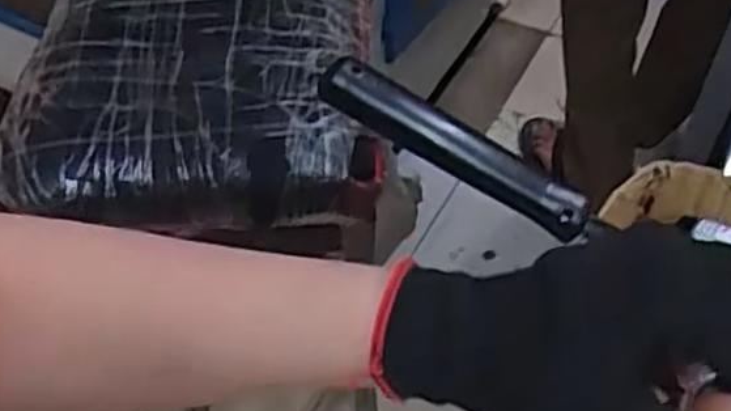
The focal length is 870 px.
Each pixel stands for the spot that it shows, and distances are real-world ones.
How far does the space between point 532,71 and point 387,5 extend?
0.656 metres

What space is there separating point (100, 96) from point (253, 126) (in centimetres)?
12.8

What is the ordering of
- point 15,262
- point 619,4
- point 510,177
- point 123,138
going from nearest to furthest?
point 15,262, point 510,177, point 123,138, point 619,4

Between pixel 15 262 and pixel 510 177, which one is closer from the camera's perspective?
pixel 15 262

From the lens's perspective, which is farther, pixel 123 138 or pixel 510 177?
pixel 123 138

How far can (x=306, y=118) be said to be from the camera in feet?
2.257

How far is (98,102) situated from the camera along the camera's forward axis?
69.3 centimetres

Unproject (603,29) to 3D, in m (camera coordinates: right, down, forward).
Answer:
(0.375, -0.277, 1.358)

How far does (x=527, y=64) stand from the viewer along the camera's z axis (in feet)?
6.038

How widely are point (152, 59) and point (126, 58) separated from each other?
21 millimetres

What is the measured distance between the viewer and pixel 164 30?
746 mm

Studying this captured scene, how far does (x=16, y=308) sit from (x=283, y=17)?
0.494m

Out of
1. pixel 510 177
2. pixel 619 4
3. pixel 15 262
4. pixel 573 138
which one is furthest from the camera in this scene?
pixel 573 138

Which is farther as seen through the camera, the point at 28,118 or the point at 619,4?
the point at 619,4

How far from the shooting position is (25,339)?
313 millimetres

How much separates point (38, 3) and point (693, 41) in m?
1.069

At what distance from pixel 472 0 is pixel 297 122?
85.6cm

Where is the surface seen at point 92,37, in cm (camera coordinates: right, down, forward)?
(-23.3, -14.3, 74.1)

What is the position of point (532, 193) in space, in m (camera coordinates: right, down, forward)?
(0.082, -0.006, 0.425)

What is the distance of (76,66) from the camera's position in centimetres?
71.7

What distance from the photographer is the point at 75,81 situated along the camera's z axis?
70.9 cm

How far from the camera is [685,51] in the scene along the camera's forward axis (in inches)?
57.52

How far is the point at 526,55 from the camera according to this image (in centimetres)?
182.8
